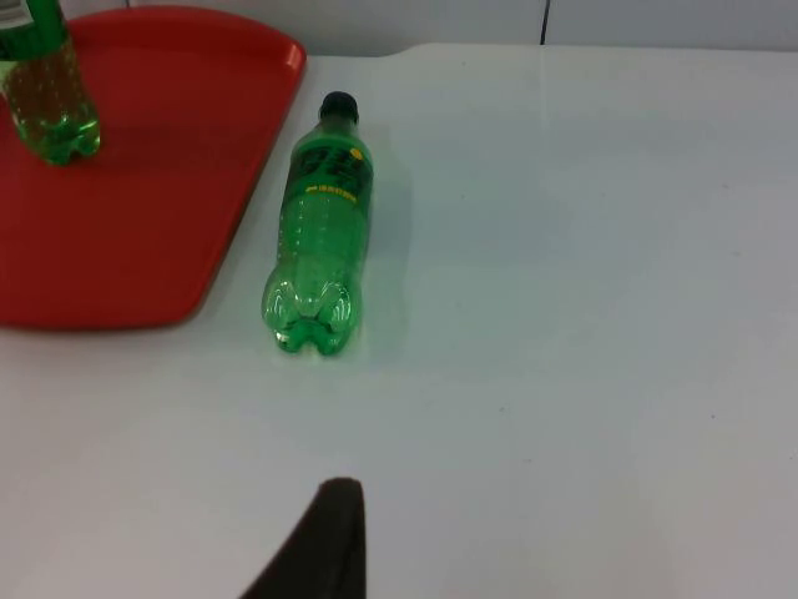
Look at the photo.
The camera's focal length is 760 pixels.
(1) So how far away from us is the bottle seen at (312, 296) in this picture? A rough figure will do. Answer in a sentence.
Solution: The depth is 46 cm.
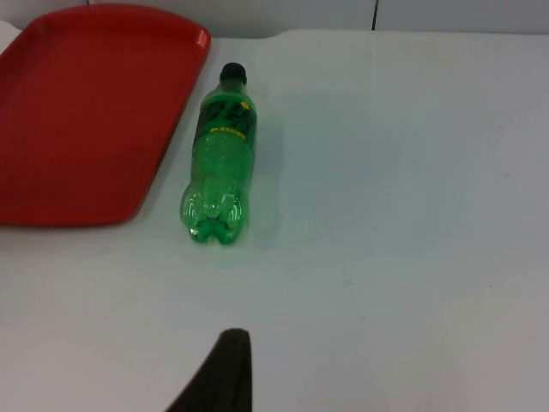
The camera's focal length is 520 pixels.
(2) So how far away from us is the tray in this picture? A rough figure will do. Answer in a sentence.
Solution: The depth is 66 cm.
